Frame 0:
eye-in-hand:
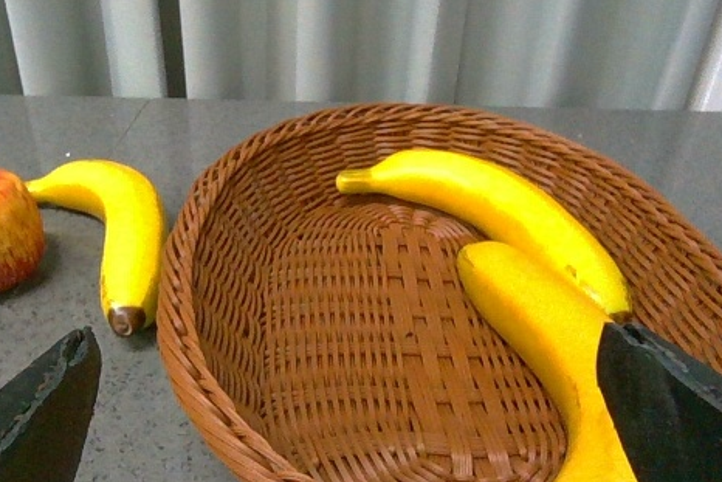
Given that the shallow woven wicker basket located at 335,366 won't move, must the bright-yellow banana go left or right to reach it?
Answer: Left.
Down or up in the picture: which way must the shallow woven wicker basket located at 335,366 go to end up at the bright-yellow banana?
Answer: Up.
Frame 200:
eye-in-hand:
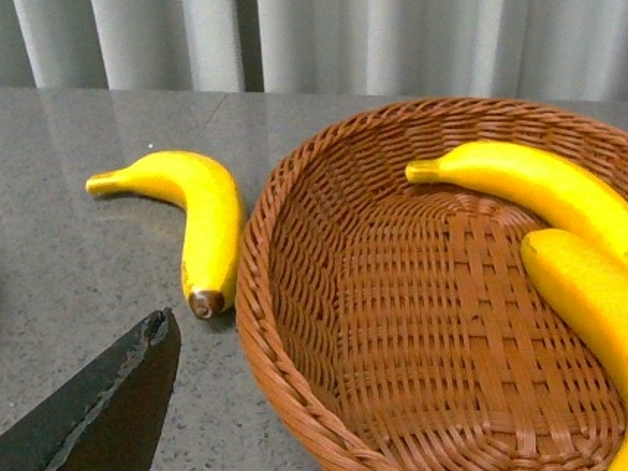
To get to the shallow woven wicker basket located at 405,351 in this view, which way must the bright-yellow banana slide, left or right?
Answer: Left.
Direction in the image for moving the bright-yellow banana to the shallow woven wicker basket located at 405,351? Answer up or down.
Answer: Down.
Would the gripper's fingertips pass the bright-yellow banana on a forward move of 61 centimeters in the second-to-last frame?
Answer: Yes.
